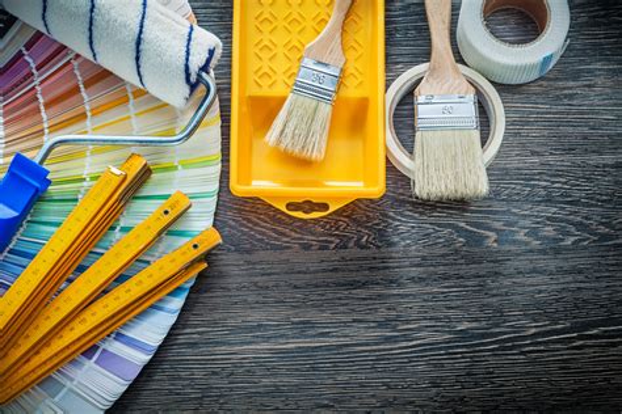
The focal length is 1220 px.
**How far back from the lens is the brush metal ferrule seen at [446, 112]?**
38.2 in

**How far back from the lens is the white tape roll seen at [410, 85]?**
39.2 in

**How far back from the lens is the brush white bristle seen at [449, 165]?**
37.7 in

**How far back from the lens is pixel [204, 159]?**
38.8 in

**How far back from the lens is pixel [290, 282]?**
38.4 in

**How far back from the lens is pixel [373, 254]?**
38.6 in

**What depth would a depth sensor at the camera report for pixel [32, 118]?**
38.8 in

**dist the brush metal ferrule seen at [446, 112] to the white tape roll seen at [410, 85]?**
1.8 in

